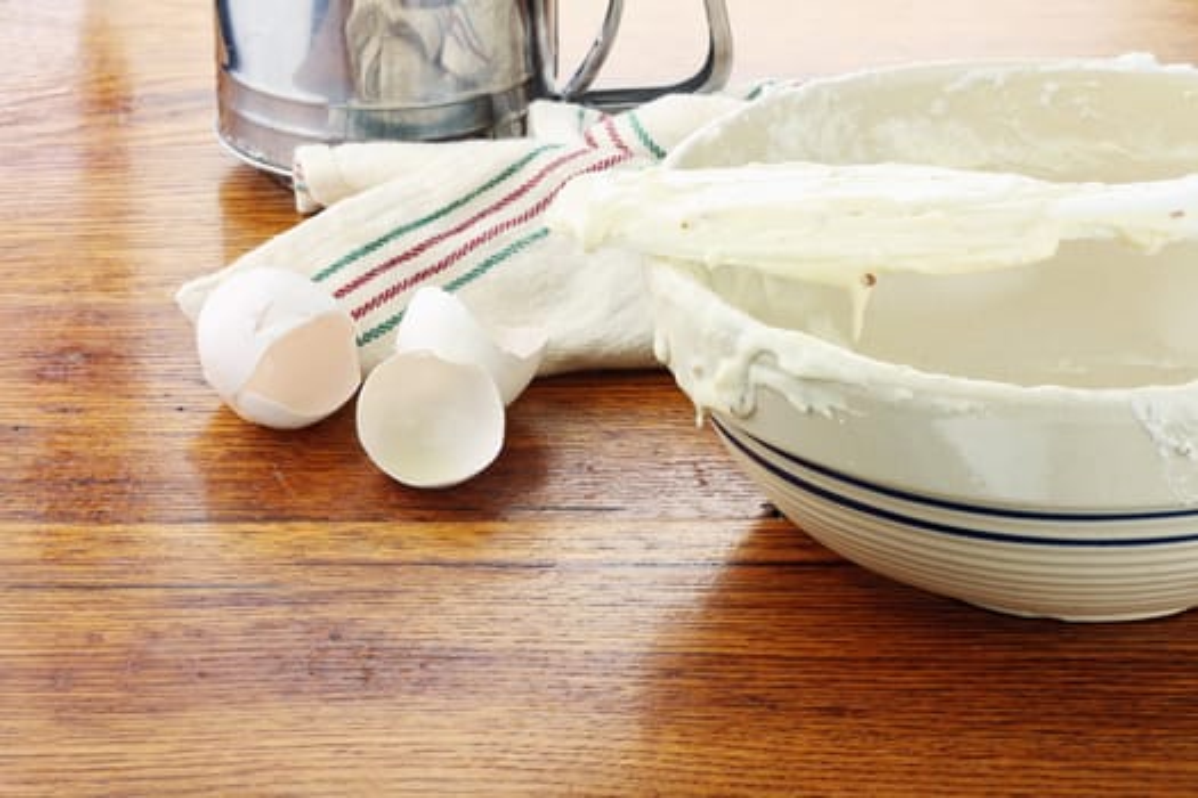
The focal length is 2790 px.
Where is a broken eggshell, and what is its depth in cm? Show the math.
Position in the image: (443, 393)
Opposite edges: (393, 477), (482, 327)
Size in pixels = √((482 - 393)² + (477 - 327)²) = 174 px
True size ≈ 4.8 cm
Depth = focal length · true size / size in pixels = 2790 · 4.8 / 174 = 77.0 cm
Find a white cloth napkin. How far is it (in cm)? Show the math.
Position in the image: (478, 229)
Opposite edges: (181, 288), (756, 92)
Size in pixels = √((756 - 181)² + (288 - 92)²) = 607 px
True size ≈ 18.7 cm
Depth = focal length · true size / size in pixels = 2790 · 18.7 / 607 = 86.0 cm
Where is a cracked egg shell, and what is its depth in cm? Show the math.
Position in the image: (277, 347)
Opposite edges: (213, 292), (343, 404)
Size in pixels = √((343 - 213)² + (404 - 292)²) = 172 px
True size ≈ 4.8 cm
Depth = focal length · true size / size in pixels = 2790 · 4.8 / 172 = 77.9 cm
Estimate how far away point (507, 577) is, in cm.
72.3
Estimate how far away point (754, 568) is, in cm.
72.7
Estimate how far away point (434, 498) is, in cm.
75.9
